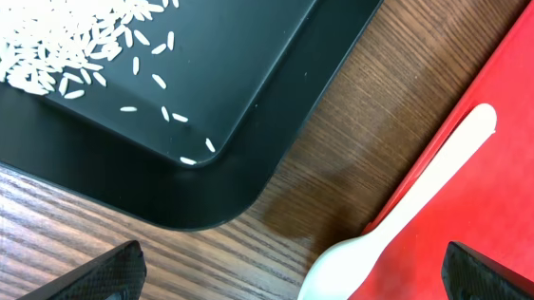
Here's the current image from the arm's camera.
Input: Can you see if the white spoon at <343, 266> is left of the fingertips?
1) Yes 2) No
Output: 2) No
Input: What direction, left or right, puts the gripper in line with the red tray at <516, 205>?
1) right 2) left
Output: 1) right
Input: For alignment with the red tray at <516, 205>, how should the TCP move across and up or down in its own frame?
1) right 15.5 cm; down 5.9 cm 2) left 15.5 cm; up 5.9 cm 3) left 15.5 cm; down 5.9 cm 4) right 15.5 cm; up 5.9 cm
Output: 1) right 15.5 cm; down 5.9 cm
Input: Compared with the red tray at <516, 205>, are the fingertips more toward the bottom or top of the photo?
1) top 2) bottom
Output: 2) bottom
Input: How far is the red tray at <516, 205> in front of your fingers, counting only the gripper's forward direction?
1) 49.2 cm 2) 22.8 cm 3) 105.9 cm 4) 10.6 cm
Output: 4) 10.6 cm
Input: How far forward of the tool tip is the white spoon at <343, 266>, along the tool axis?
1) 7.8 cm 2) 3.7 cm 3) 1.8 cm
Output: 2) 3.7 cm
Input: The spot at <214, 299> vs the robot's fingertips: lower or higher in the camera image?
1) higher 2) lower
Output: 2) lower
